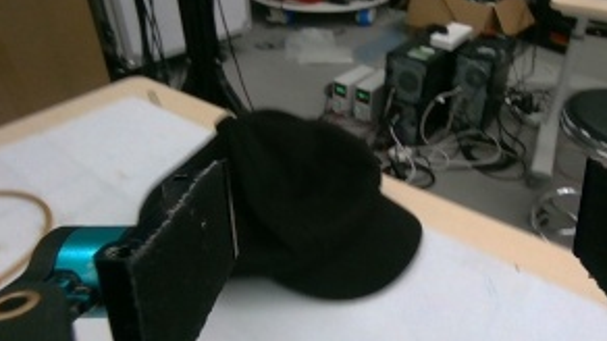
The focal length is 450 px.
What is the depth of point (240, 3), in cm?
243.0
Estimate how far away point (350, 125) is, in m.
1.891
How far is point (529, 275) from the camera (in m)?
0.417
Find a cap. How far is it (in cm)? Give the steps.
Position in the image: (319, 208)
Endpoints: (313, 118), (332, 298)
Size in the image = sqrt((332 - 313)^2 + (298 - 118)^2) = 181 px
Physical size: about 16.8 cm
Distance = focal length * physical size / size in the image = 450 * 16.8 / 181 = 41.8 cm
